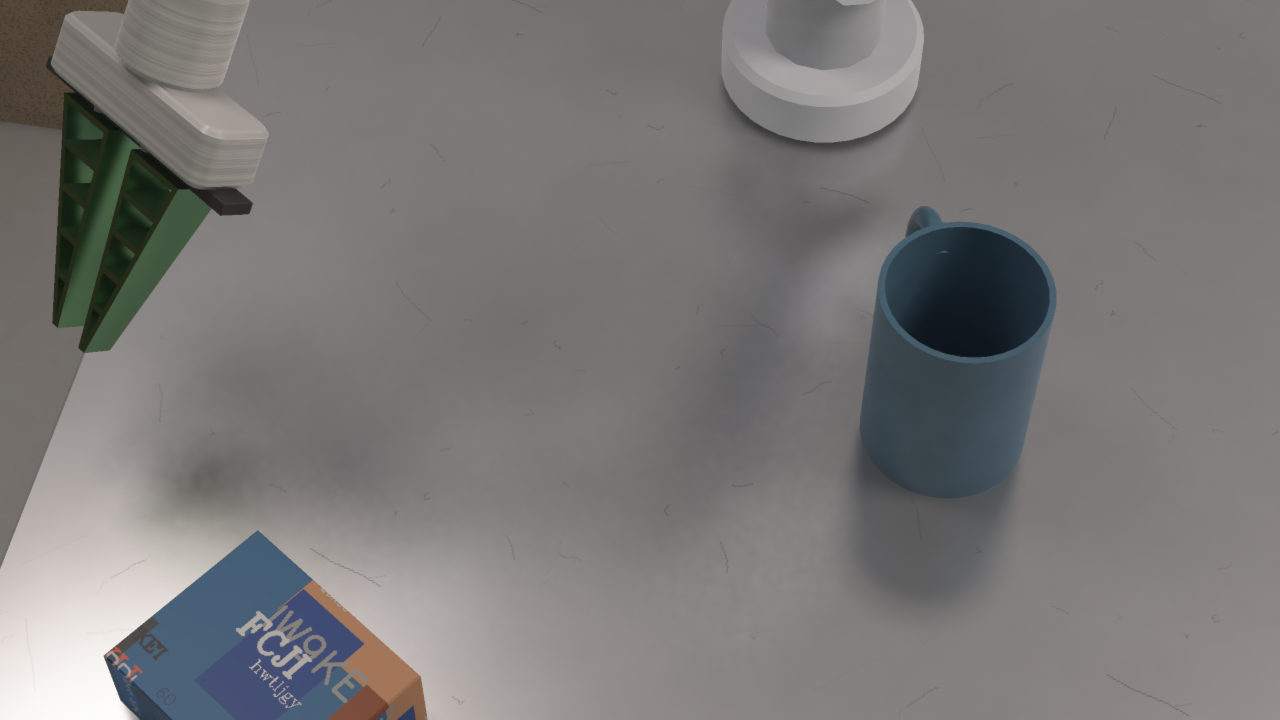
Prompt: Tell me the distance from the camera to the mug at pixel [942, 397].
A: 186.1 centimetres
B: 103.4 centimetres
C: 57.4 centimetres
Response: B

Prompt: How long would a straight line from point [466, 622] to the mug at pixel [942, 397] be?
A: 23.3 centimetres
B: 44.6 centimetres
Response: A

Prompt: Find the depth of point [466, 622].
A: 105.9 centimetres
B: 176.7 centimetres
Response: A

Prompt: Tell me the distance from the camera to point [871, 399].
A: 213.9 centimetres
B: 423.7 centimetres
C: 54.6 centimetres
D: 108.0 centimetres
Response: D

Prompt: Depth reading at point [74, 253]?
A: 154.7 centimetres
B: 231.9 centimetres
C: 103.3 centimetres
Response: C

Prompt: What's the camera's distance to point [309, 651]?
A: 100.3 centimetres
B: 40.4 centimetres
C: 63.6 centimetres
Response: A

